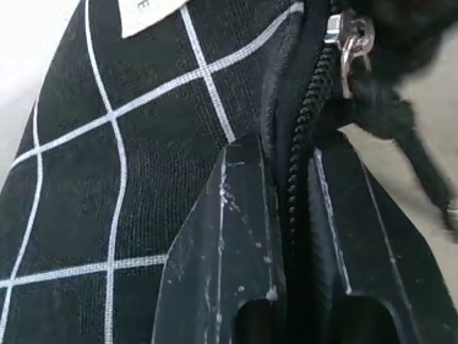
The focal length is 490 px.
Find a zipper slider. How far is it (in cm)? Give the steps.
Pixel: (350, 32)
Edge pixels: (349, 10), (349, 98)
Apparent size = 98 - 10 = 88 px
Actual size ≈ 1.7 cm
Depth = focal length · actual size / apparent size = 490 · 1.7 / 88 = 9.5 cm
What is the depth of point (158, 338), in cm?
5.8
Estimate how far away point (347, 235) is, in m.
0.063
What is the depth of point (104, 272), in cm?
11.4
